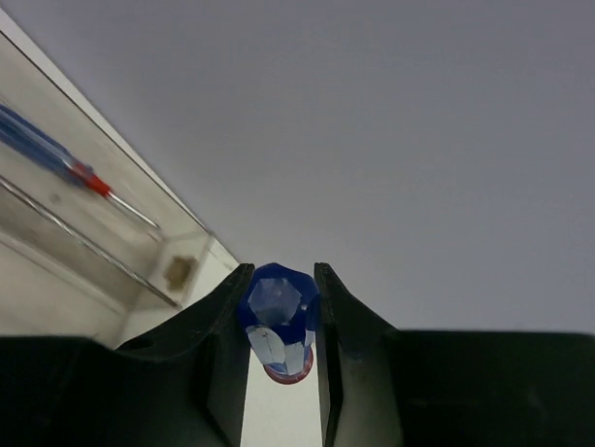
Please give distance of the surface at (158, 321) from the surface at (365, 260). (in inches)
9.1 inches.
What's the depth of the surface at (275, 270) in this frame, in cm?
11.5 centimetres.
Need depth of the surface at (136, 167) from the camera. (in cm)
36.9 centimetres.
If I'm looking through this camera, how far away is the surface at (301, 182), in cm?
36.7 centimetres.
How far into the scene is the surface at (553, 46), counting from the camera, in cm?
23.1 centimetres.
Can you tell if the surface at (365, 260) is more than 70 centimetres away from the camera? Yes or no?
No.
